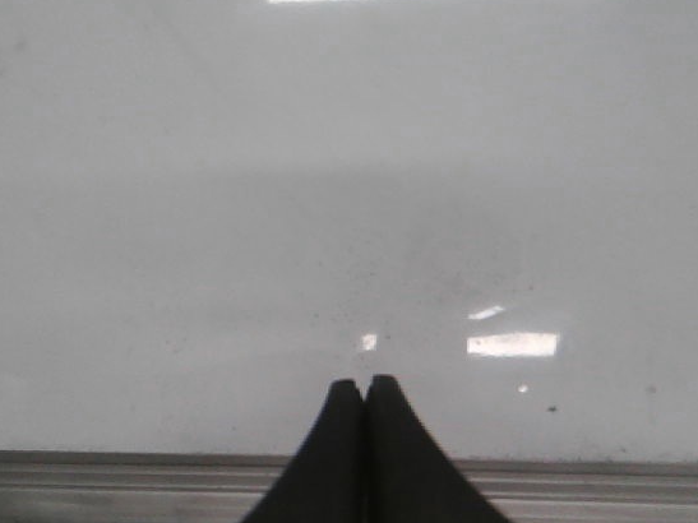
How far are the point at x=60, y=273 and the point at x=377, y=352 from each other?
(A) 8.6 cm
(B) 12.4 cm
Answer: (A) 8.6 cm
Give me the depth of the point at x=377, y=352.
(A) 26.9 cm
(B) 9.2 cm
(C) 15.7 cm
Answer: (C) 15.7 cm
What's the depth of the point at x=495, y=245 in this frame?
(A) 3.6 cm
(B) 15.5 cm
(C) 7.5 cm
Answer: (B) 15.5 cm
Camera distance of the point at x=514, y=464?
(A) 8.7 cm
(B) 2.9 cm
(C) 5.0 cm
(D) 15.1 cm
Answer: (D) 15.1 cm
